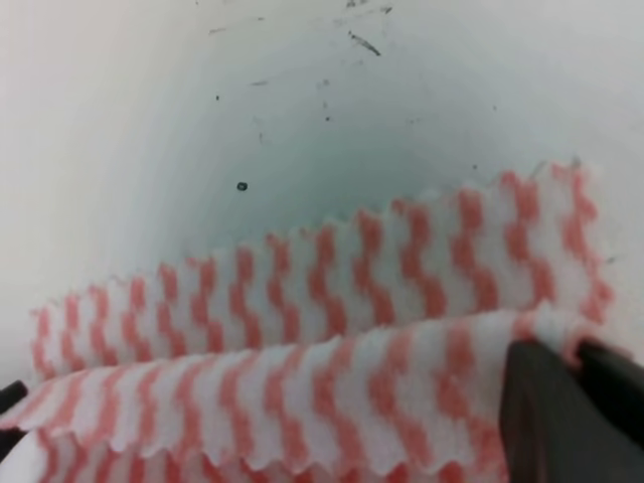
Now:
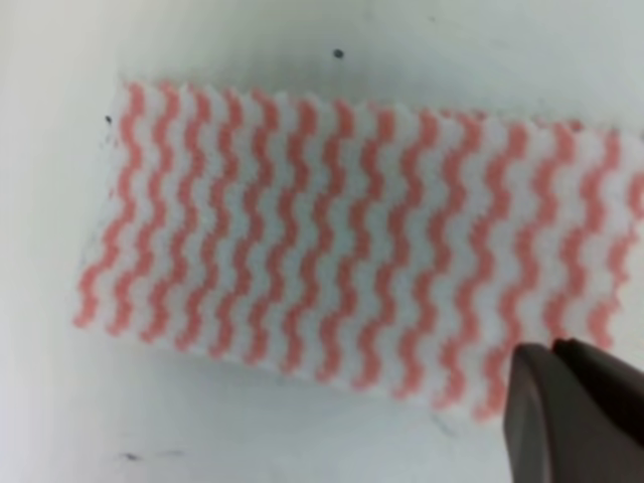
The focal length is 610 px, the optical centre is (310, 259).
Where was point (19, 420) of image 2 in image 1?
out of view
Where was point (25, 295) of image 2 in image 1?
out of view
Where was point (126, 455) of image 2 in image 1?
out of view
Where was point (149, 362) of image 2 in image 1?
out of view
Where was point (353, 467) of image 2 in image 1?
out of view
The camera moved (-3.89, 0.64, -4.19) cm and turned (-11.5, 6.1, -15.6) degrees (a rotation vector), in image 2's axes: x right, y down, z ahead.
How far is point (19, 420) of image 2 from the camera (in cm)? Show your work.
Same point in image 1: out of view, so can't triangulate
Depth by eye ~ 28.2 cm
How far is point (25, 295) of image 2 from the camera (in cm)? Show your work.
Same point in image 1: out of view, so can't triangulate
Depth by eye ~ 28.5 cm
